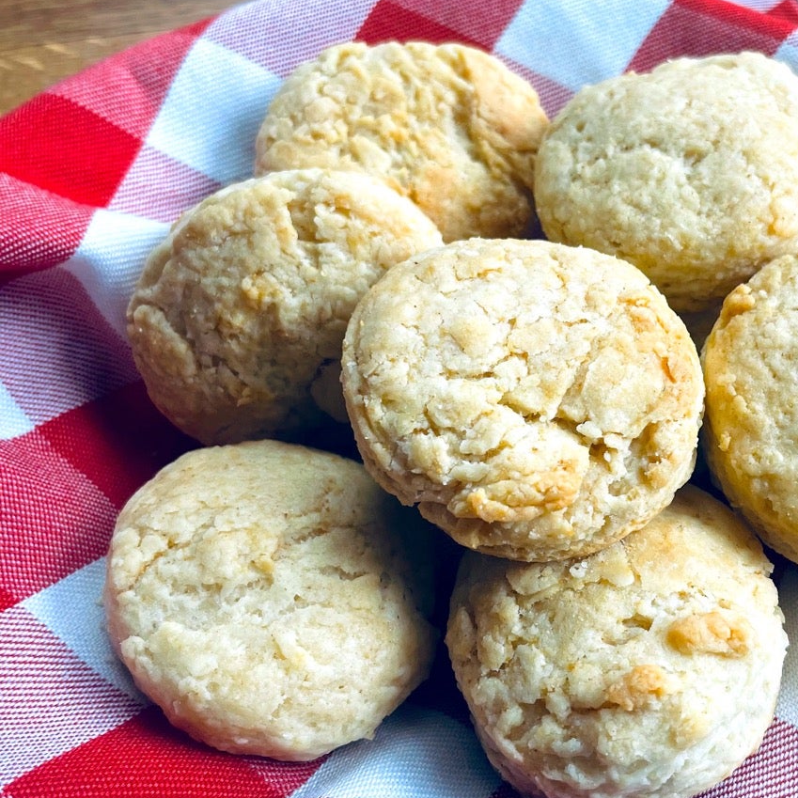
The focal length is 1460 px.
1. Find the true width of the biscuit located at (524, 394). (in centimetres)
The breadth of the biscuit located at (524, 394) is about 6.5 cm.
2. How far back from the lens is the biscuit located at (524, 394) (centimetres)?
Along the camera's viewing axis, the biscuit located at (524, 394) is 25.7 cm out.
